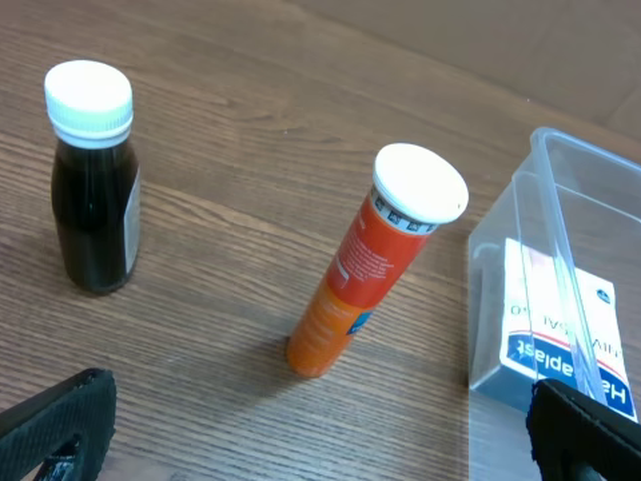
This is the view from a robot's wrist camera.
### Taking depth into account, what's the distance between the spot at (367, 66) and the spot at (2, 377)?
44 cm

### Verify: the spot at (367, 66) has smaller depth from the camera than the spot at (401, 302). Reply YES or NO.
NO

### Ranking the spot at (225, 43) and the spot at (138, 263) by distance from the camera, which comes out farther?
The spot at (225, 43)

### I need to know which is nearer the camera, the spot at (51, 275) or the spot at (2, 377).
The spot at (2, 377)

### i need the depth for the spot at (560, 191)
31 cm

